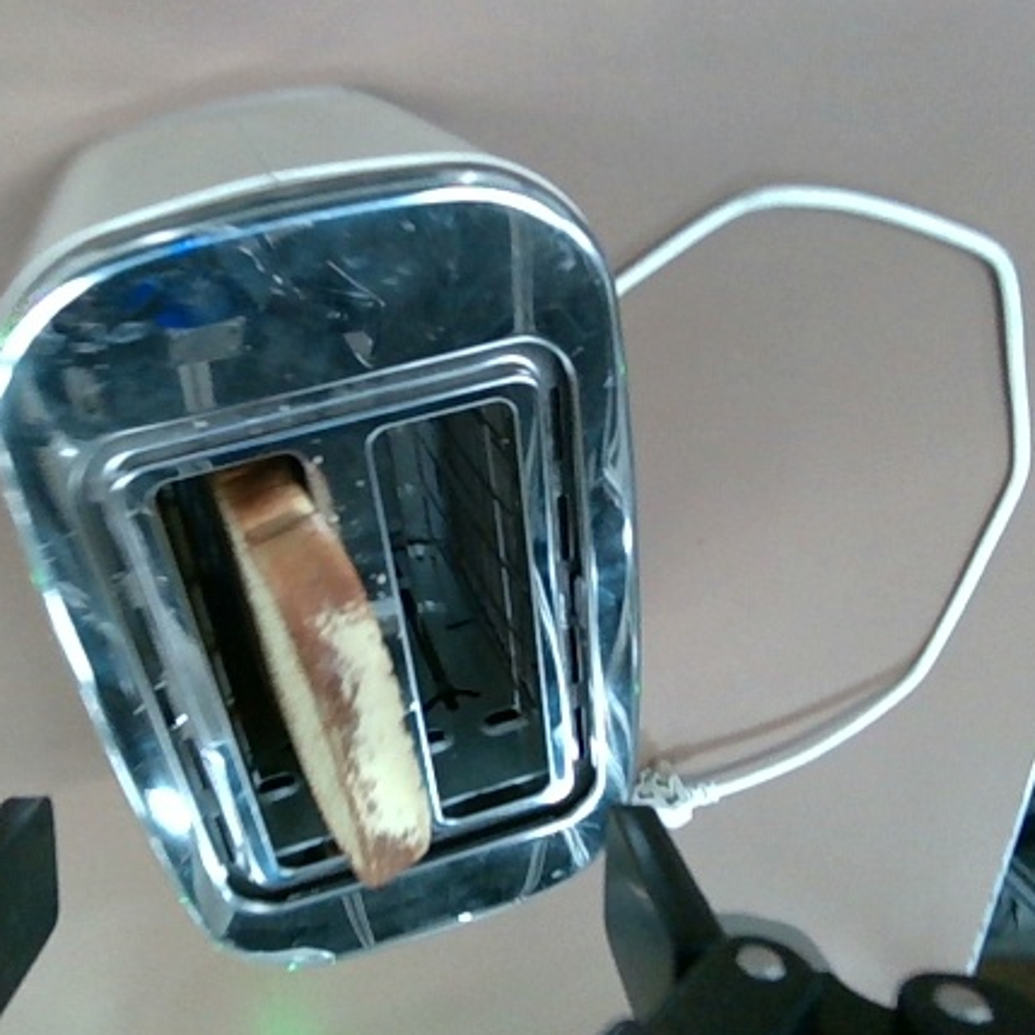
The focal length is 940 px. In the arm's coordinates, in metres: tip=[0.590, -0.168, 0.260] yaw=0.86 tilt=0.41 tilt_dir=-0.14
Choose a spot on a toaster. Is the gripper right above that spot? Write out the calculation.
Toaster: pixel (276, 312)
Spot straight below the gripper: (305, 680)
Gap right in the image ≈ 0.002 m
Gap up in the image ≈ 0.071 m
Image right, in the arm's axes = (cos(yaw), sin(yaw)) = (cos(0.86), sin(0.86)) = (0.652, 0.758)
Image up, in the arm's axes = (-sin(yaw), cos(yaw)) = (-0.758, 0.652)
Move = gap right × image right + gap up × image up = 0.002 × (0.652, 0.758) + 0.071 × (-0.758, 0.652) = (-0.053, 0.048) m
Goal = tip + move = (0.590, -0.168) + (-0.053, 0.048) = (0.537, -0.120) m
Length of the move = √((-0.053)² + 0.048²) = 0.072 m
Lined up (within 0.02 m)? 0.072 ≥ 0.02, so no
